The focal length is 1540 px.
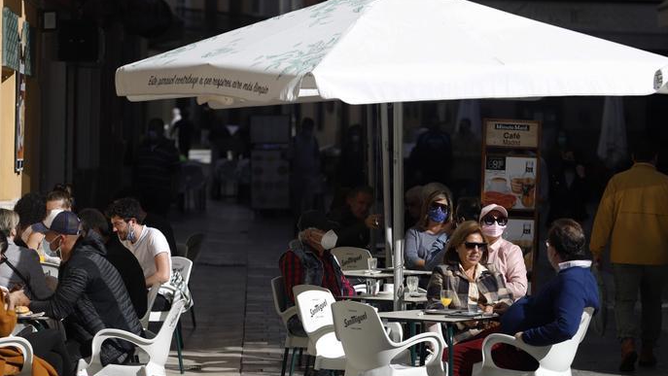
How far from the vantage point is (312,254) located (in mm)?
10084

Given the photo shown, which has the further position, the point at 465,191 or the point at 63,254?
the point at 465,191

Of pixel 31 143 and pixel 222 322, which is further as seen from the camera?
pixel 31 143

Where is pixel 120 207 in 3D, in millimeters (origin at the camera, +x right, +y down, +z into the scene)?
(-1525, 139, 10977)

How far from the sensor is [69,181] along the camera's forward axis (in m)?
21.4

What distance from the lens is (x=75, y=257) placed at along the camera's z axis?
868 cm

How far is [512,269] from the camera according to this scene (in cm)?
1026

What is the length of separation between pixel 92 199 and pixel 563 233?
1616 centimetres

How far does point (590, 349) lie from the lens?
12.9 metres

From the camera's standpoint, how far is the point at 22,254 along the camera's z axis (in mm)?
9519

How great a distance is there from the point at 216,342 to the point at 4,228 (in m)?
3.61

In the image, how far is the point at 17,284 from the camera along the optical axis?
367 inches

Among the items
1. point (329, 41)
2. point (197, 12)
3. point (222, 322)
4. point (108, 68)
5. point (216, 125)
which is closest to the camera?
point (329, 41)

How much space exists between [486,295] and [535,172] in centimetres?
466

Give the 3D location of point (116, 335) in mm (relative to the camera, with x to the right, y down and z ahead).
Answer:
(-1206, 818, 8526)

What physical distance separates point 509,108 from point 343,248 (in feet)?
80.8

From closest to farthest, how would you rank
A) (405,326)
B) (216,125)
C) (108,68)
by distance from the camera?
(405,326)
(108,68)
(216,125)

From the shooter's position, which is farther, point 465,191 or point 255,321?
point 465,191

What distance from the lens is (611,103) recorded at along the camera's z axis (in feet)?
105

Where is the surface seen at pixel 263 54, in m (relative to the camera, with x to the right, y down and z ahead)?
(-0.38, -0.72, 8.32)

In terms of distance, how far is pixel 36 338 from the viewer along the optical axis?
27.7 feet

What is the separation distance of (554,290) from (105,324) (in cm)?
253

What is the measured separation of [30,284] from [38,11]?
882cm
